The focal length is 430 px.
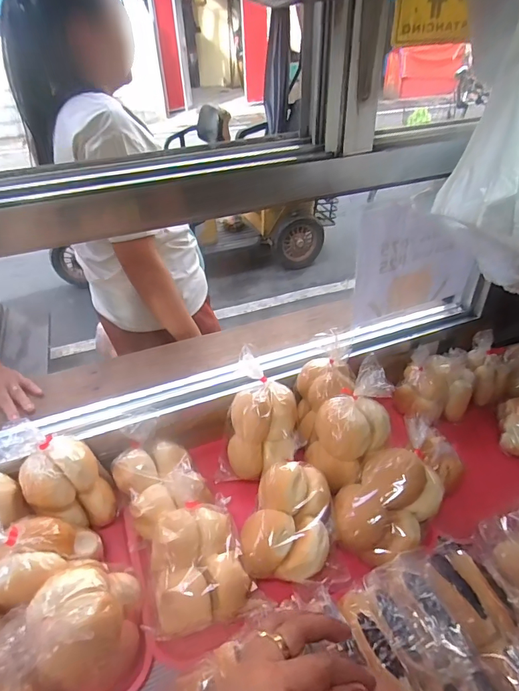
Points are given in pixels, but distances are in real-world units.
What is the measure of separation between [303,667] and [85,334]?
2.441 meters

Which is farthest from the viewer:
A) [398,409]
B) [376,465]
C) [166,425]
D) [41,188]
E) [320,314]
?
[320,314]

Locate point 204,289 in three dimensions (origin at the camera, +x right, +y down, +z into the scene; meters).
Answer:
(-0.150, -0.156, 1.177)

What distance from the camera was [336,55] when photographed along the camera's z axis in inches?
18.67

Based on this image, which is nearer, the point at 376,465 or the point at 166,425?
the point at 376,465

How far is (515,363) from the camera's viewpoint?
835mm

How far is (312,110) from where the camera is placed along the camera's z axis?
21.49 inches

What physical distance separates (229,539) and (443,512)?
1.083 ft

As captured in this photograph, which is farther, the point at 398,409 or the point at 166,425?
the point at 398,409

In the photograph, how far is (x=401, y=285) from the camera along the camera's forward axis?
76.4cm

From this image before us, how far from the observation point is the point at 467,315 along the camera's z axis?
0.860 metres

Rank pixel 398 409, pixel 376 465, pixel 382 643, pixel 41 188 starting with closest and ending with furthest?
pixel 382 643
pixel 41 188
pixel 376 465
pixel 398 409

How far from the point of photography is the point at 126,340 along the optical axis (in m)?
1.110

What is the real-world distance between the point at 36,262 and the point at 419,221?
2317mm

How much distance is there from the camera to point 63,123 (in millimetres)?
871

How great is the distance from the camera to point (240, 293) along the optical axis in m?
2.617

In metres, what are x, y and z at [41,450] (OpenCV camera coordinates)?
(-0.293, 0.141, 0.574)

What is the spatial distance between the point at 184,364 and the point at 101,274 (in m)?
0.334

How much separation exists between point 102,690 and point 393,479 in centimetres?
42.1

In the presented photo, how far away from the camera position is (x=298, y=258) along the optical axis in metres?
2.686

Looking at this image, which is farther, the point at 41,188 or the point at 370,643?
the point at 41,188

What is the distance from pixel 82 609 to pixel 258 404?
33.0 centimetres

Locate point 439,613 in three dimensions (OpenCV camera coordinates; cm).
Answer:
(20.0, 29.8, 47.5)
